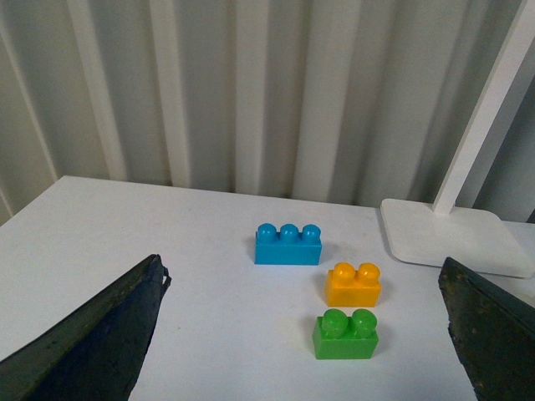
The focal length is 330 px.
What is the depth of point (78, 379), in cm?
6.3
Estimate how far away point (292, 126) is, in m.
0.679
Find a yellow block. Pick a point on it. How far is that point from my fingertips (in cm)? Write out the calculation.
Where the fingertips would meet: pixel (300, 265), depth ≈ 10.2 cm
Yellow block: pixel (353, 285), depth ≈ 42.5 cm
Forward = object depth − fingertip depth = 42.5 − 10.2 = 32.3 cm
Right of the fingertips ≈ 10.0 cm
Down from the fingertips ≈ 8.4 cm
Total distance = √(forward² + right² + down²) = √(32.3² + 10.0² + 8.4²) = 34.8 cm
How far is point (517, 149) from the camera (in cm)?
63.2
